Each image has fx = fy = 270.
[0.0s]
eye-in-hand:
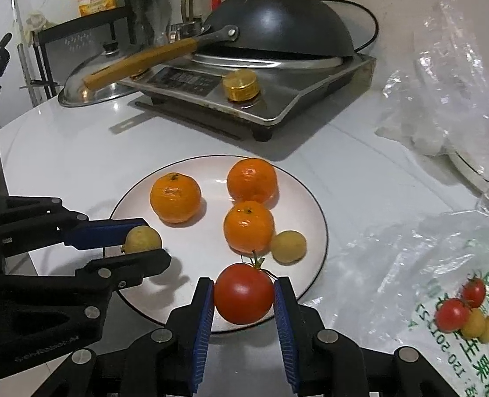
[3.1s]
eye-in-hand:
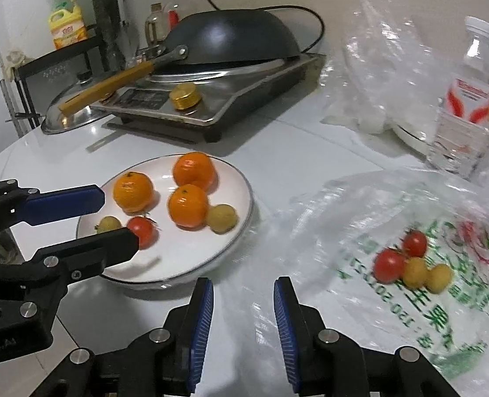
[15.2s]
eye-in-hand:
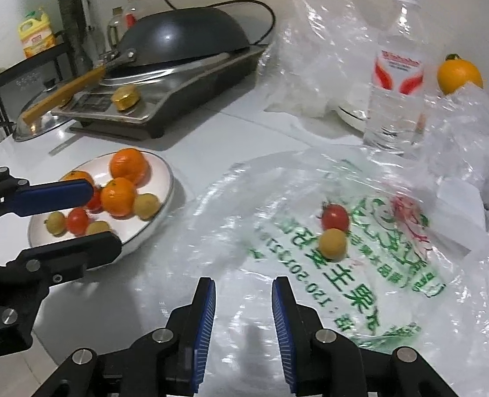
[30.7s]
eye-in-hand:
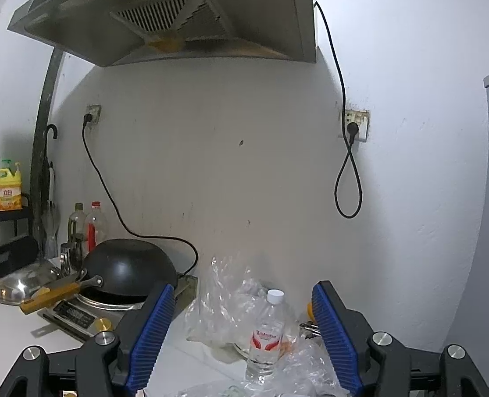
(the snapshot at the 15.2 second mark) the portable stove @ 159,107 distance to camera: 33.4 centimeters
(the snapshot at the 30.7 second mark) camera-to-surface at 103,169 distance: 96.8 centimeters
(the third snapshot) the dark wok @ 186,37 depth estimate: 42.9 centimeters
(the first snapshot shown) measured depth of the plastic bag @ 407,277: 15.5 centimeters
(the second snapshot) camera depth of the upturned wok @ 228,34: 42.0 centimeters
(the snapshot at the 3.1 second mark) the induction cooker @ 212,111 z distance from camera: 31.9 centimeters
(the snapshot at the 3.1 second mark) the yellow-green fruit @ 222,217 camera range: 23.7 centimeters
